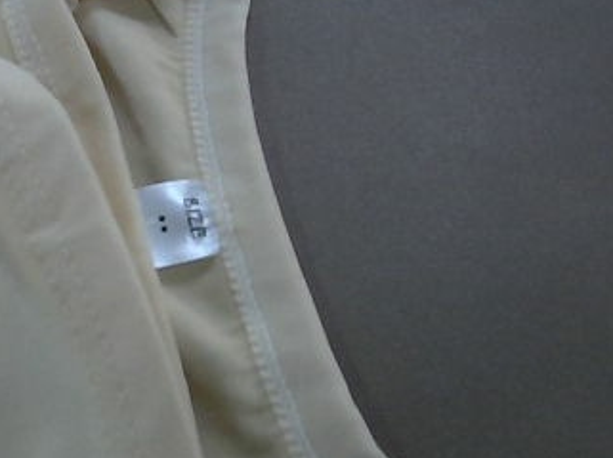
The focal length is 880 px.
Input: Could you tell me the width of the label?
Output: For the label, the width is 1.5 cm.
